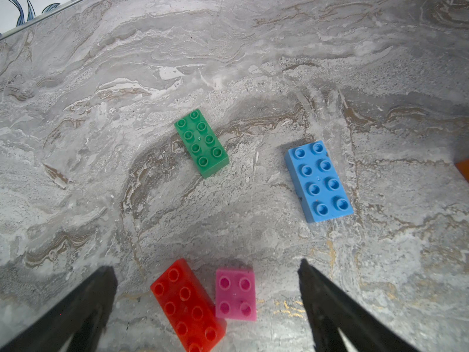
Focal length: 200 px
How wide is the green brick at pixel (206, 150) from the gripper's point of view?
3.1 centimeters
What's the minimum gripper opening that fits around the pink lego brick at pixel (235, 290)?
3.1 centimeters
In the real world, how long is the green brick at pixel (206, 150)?
6.7 centimeters
Give an estimate of the distance between the pink lego brick at pixel (235, 290) and the light blue brick at pixel (319, 189).
10.4 centimeters
